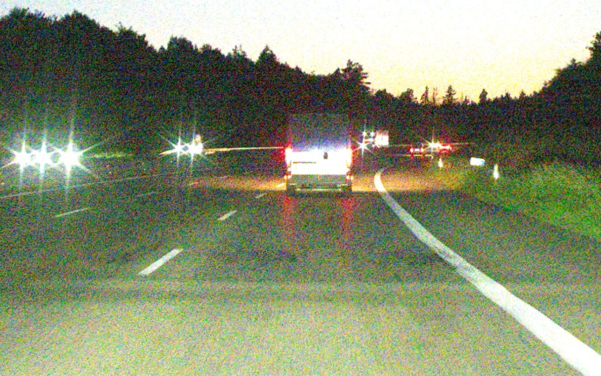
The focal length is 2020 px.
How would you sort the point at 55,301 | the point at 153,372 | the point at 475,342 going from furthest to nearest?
the point at 55,301 > the point at 475,342 > the point at 153,372

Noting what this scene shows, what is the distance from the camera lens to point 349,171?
5973 centimetres

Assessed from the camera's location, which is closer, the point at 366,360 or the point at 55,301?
the point at 366,360

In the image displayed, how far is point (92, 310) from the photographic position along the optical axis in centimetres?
1732

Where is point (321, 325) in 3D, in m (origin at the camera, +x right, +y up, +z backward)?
(0.16, -1.10, -16.23)

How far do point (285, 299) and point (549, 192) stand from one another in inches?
1196

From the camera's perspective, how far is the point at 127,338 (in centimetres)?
1495

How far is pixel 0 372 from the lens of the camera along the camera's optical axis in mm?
12925

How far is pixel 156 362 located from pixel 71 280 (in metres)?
7.93

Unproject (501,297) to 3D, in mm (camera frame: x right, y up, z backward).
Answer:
(1920, -1041, -19288)

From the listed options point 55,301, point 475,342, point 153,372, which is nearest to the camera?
point 153,372

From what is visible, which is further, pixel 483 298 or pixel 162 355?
pixel 483 298

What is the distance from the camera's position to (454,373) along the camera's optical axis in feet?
43.0

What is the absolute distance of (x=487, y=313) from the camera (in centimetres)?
1736

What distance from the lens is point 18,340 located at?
14873mm

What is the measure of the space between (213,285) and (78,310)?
3284mm

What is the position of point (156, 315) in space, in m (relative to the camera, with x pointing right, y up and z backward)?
(-1.20, -1.06, -16.91)

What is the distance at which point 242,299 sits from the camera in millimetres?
18636

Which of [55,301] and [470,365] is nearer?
[470,365]

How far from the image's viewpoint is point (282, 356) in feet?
45.8

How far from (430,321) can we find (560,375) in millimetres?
3565

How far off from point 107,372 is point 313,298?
595cm

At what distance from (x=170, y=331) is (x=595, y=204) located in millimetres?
24896
